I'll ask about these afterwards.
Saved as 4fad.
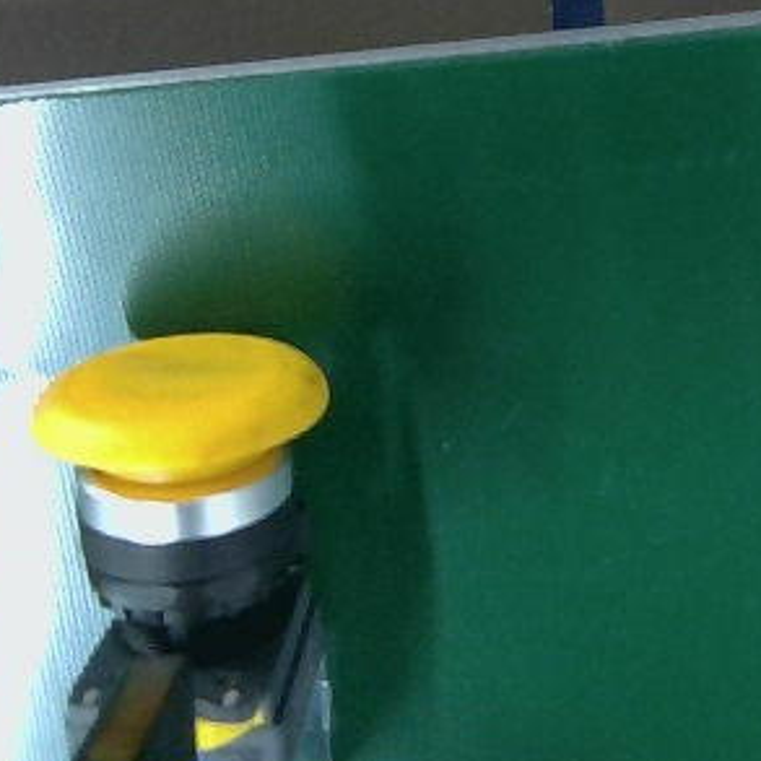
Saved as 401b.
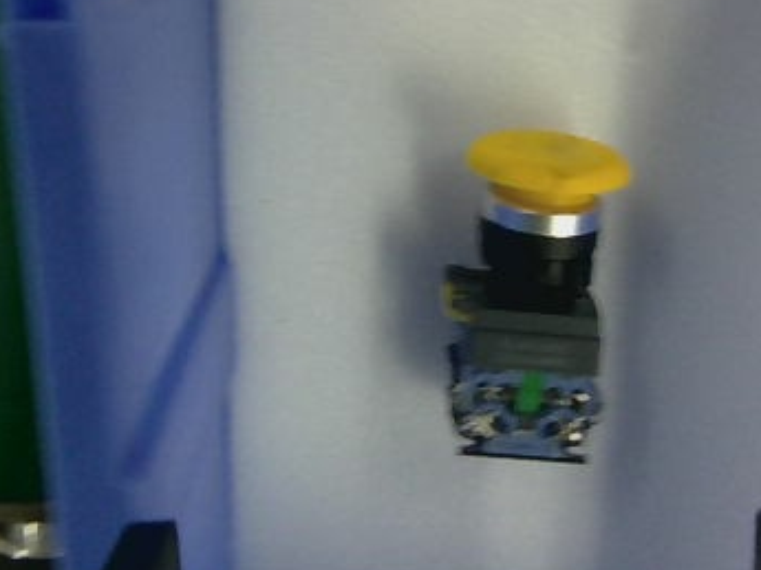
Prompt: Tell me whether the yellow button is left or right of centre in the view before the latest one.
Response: left

